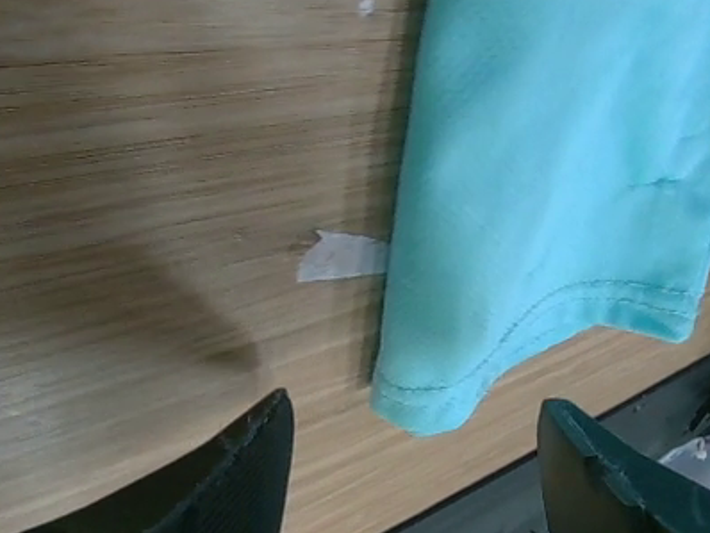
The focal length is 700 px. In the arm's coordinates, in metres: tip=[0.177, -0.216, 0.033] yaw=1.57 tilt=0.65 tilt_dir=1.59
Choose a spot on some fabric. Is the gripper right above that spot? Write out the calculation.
Fabric: pixel (660, 73)
Where the gripper would land: (372, 352)
Error right in the picture ≈ 0.077 m
Error up in the picture ≈ 0.044 m
Picture right, in the arm's axes = (cos(yaw), sin(yaw)) = (cos(1.57), sin(1.57)) = (0.001, 1.000)
Picture up, in the arm's axes = (-sin(yaw), cos(yaw)) = (-1.000, 0.001)
Move = error right · picture right + error up · picture up = 0.077 · (0.001, 1.000) + 0.044 · (-1.000, 0.001) = (-0.044, 0.077) m
Target = tip + move = (0.177, -0.216) + (-0.044, 0.077) = (0.133, -0.139) m
Length of the move = √((-0.044)² + 0.077²) = 0.089 m
Lined up (within 0.02 m)? 0.089 ≥ 0.02, so no
